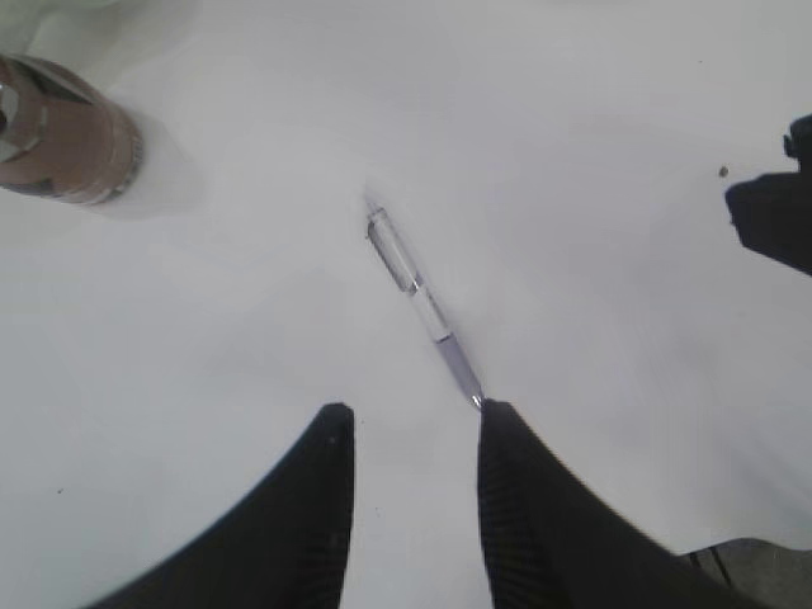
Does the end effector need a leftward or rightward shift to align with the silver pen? I'd say left.
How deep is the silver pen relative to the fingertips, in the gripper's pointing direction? Estimated 9.5 inches.
